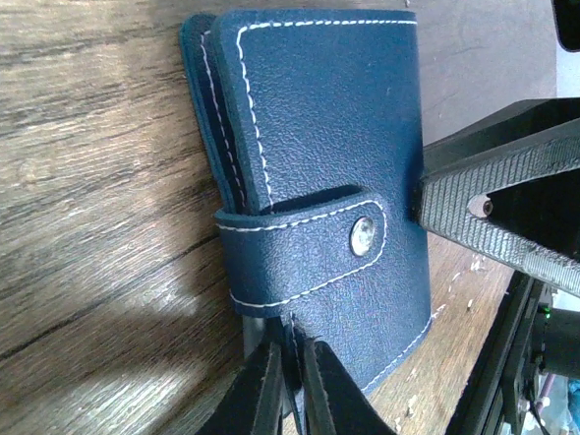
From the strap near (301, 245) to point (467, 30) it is 21 cm.
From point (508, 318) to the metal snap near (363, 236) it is 30 cm.
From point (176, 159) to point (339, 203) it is 4 cm.
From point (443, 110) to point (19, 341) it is 20 cm.
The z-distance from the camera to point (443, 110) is 20 cm.
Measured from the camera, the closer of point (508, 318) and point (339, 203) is point (339, 203).
